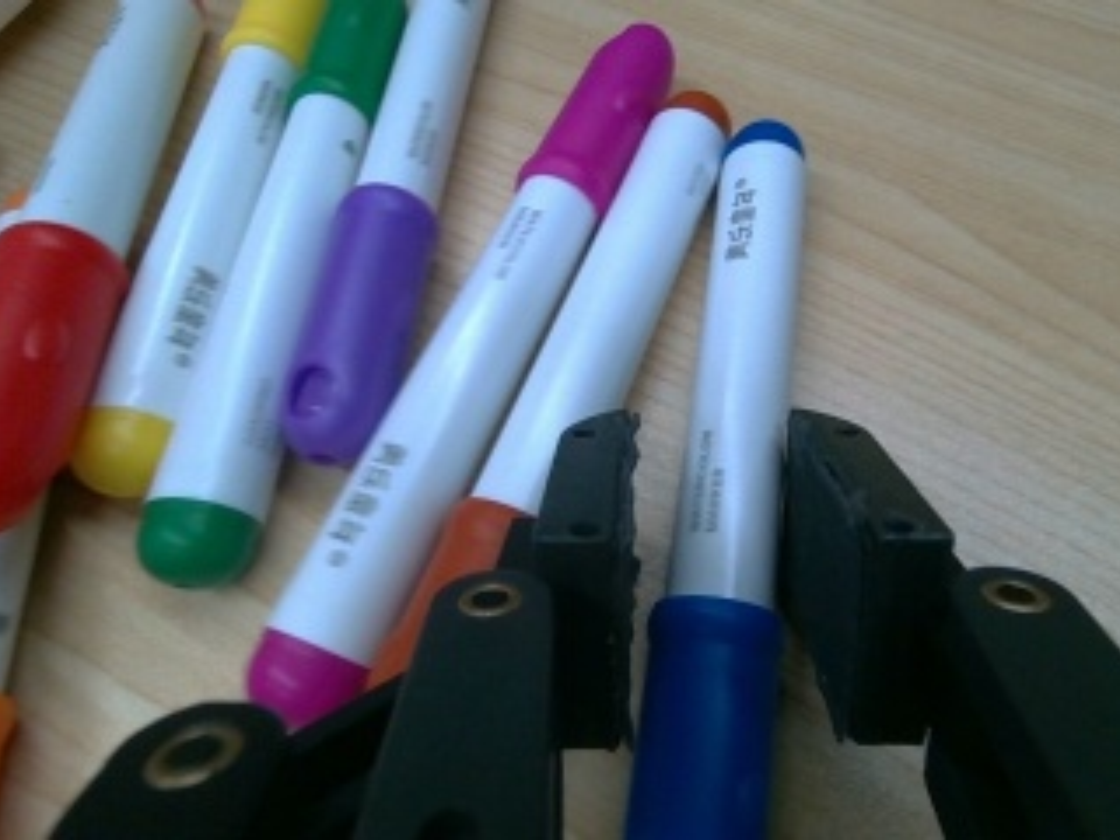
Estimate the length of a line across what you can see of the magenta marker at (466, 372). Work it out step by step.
Real size ≈ 1.4 cm
Endpoints: (426, 351), (509, 395)
Size in pixels = √((509 − 426)² + (395 − 351)²) = 94 px
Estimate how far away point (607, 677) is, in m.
0.073
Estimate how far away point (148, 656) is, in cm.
10.5
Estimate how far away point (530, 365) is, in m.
0.121
